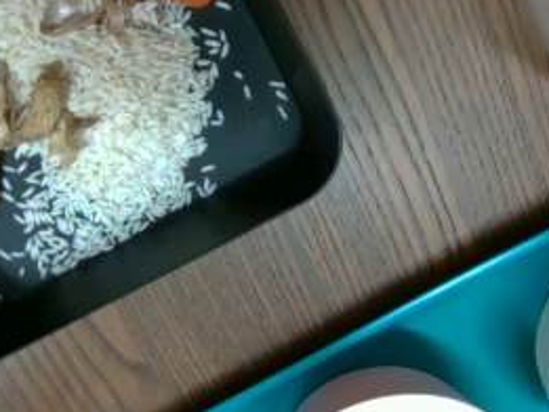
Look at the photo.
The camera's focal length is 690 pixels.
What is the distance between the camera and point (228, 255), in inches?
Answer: 12.0 in
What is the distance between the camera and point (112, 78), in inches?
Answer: 10.6 in
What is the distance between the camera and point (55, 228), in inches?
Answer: 11.6 in
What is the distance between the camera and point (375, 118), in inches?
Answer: 11.5 in
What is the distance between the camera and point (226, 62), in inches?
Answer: 10.9 in
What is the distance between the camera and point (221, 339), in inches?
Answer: 12.5 in
